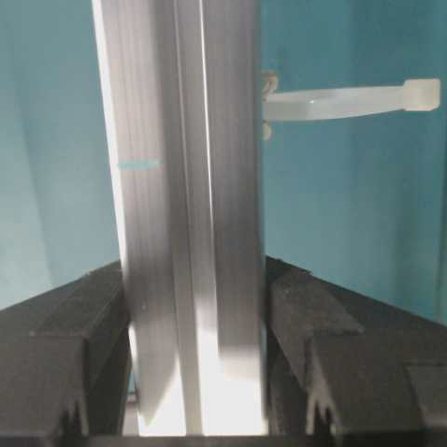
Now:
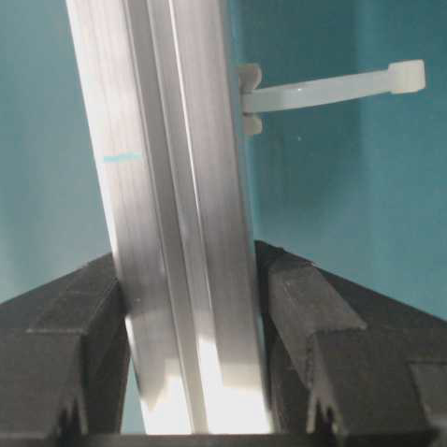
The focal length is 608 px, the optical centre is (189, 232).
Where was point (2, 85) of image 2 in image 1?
hidden
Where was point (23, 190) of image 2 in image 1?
hidden
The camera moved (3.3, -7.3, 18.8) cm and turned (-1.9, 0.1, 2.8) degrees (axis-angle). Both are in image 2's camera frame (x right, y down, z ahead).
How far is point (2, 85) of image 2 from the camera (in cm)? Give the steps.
In image 1: hidden, so can't triangulate
Estimated depth: about 27.6 cm
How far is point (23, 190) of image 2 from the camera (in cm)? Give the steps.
In image 1: hidden, so can't triangulate
Estimated depth: about 29.3 cm
